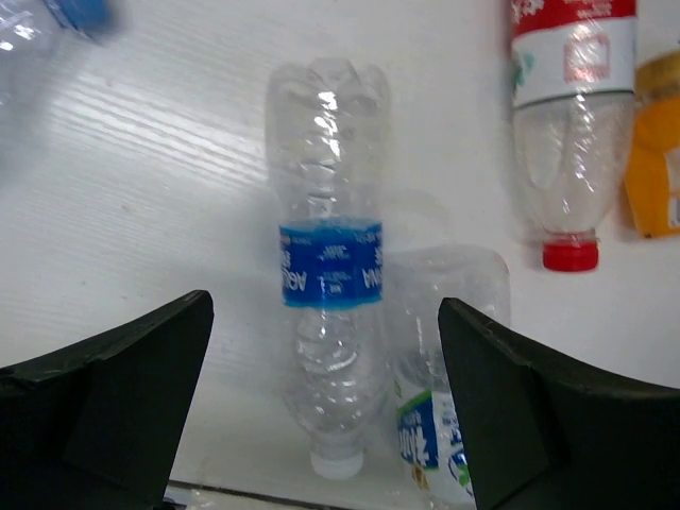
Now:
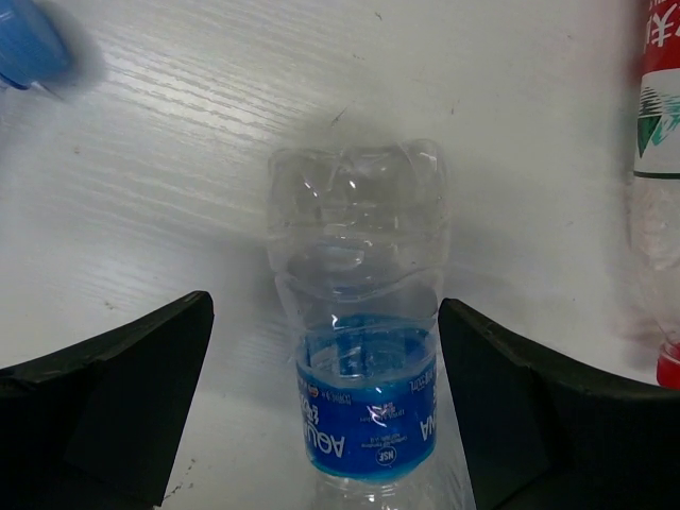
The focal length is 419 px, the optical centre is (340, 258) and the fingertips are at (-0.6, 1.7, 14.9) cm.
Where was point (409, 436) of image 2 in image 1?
[353, 277]
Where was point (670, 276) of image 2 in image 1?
[551, 194]
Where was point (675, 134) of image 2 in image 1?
[530, 76]
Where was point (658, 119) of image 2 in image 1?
[520, 69]
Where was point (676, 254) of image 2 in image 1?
[552, 176]
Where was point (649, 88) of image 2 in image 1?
[515, 51]
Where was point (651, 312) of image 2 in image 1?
[540, 223]
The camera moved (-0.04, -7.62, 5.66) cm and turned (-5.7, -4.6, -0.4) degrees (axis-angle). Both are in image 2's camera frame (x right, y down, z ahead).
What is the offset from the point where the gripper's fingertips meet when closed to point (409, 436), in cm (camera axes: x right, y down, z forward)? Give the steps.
In image 1: (353, 277)
Lens distortion: small
With the camera's turn undone = (353, 277) rotated by (5.7, 4.6, 0.4) degrees = (387, 235)
Disparity in y = 235 - 436 = -201 px
Pixels from centre = 235 - 258 = -23 px
Depth = (focal length * move down - pixels from centre * move ahead) / disparity = (419 * (-7.62) - (-23) * 5.66) / (-201) = (-3192.78 - (-130.18)) / (-201) = -3062.6 / (-201) = 15.2 cm
Right of the camera = (x - centre x) * depth / focal length = (409 - 340) * 15.2 / 419 = 2.5 cm
Down from the camera = (y - centre y) * depth / focal length = (436 - 258) * 15.2 / 419 = 6.5 cm
Offset = (right, down, depth) - fingertips = (2.5, 6.5, 15.2) - (-0.6, 1.7, 14.9) = (3.1, 4.8, 0.3) cm
Between the fingers? no
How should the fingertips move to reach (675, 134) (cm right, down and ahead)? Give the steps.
In image 1: (530, 76)
Lens distortion: small
With the camera's turn undone = (530, 76) rotated by (5.7, 4.6, 0.4) degrees = (585, 16)
Disparity in y = 16 - 134 = -118 px
Pixels from centre = 16 - 258 = -242 px
Depth = (focal length * move down - pixels from centre * move ahead) / disparity = (419 * (-7.62) - (-242) * 5.66) / (-118) = (-3192.78 - (-1369.72)) / (-118) = -1823.06 / (-118) = 15.4 cm
Right of the camera ≈ 12.5 cm
Down from the camera ≈ -4.6 cm
Offset = (right, down, depth) - fingertips = (12.5, -4.6, 15.4) - (-0.6, 1.7, 14.9) = (13.1, -6.3, 0.5) cm
Between the fingers? no
